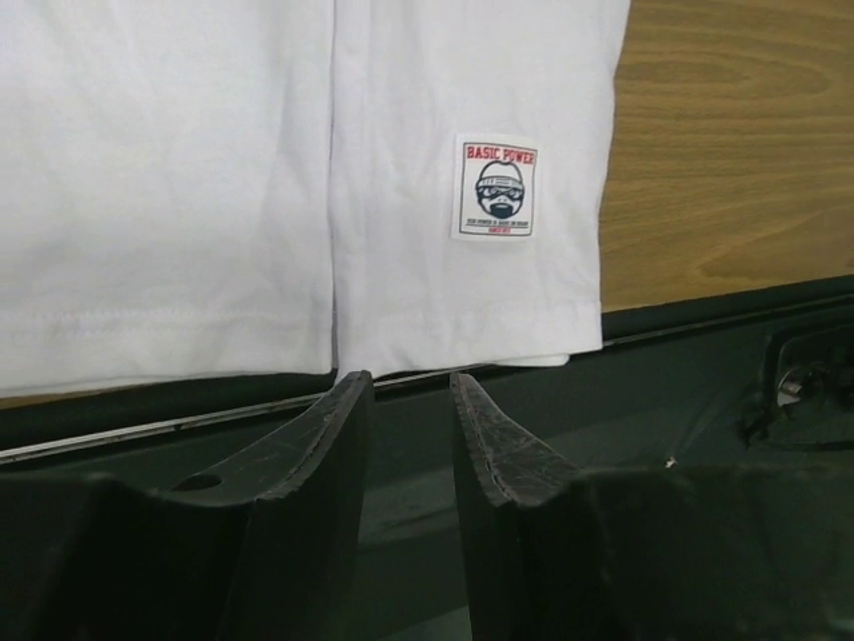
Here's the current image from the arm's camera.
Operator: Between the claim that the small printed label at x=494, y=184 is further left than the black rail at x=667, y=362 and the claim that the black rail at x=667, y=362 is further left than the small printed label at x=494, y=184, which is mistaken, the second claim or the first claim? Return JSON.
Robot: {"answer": "the second claim"}
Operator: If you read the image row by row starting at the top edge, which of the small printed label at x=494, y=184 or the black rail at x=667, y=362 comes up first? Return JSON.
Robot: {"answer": "the small printed label"}
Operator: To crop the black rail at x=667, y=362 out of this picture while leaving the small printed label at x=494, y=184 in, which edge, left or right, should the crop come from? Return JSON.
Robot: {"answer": "right"}
